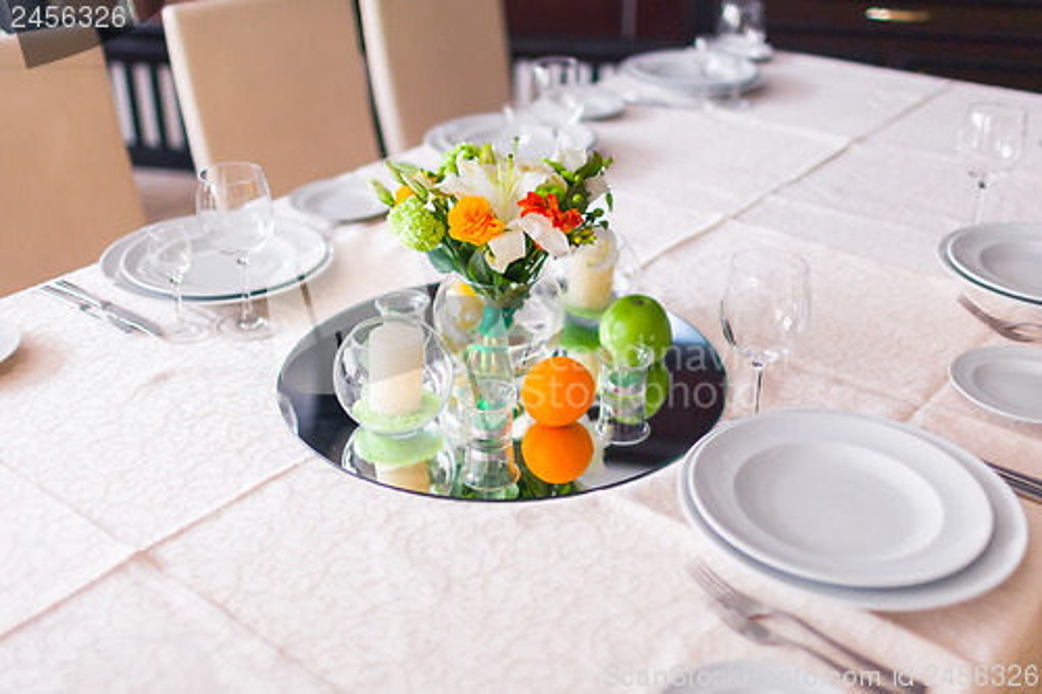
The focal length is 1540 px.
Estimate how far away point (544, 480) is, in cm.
155.3
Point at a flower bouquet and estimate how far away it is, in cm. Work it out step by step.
Position in the image: (497, 232)
Edges: (436, 299), (601, 157)
Size in pixels = √((601 - 436)² + (299 - 157)²) = 218 px
True size ≈ 22.5 cm
Distance from the camera = focal length · true size / size in pixels = 1540 · 22.5 / 218 = 158.9 cm
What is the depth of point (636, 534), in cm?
148.6
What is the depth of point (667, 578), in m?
1.431
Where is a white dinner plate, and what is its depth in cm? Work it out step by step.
Position in the image: (903, 595)
Edges: (690, 524), (1024, 544)
Size in pixels = √((1024 - 690)² + (544 - 524)²) = 335 px
True size ≈ 30.2 cm
Distance from the camera = focal length · true size / size in pixels = 1540 · 30.2 / 335 = 138.8 cm
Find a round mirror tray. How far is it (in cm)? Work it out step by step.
Position in the image: (444, 461)
Edges: (282, 411), (715, 419)
Size in pixels = √((715 - 282)² + (419 - 411)²) = 433 px
True size ≈ 47.0 cm
Distance from the camera = focal length · true size / size in pixels = 1540 · 47.0 / 433 = 167.2 cm
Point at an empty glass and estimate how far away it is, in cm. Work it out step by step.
Position in the image: (236, 230)
Edges: (230, 163), (251, 338)
Size in pixels = √((251 - 230)² + (338 - 163)²) = 176 px
True size ≈ 20.7 cm
Distance from the camera = focal length · true size / size in pixels = 1540 · 20.7 / 176 = 181.1 cm
